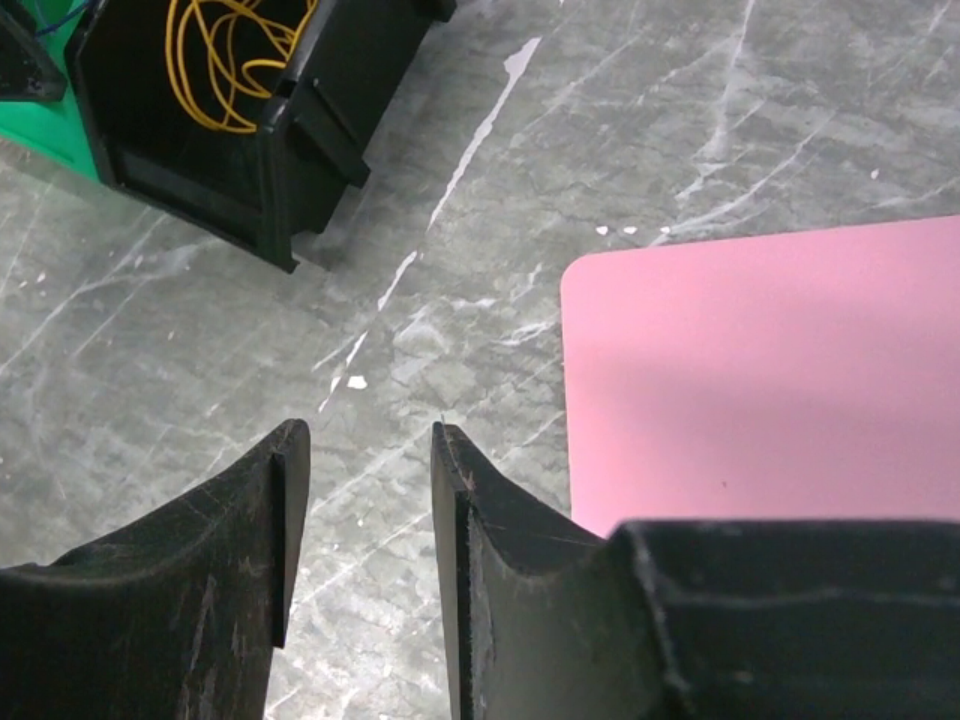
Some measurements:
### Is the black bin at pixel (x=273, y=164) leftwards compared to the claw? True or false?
true

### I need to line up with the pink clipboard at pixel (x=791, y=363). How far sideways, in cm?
14.9 right

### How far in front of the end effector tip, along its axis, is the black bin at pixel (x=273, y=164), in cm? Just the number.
12.9

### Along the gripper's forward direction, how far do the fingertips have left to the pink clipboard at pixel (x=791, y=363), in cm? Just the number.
6.7

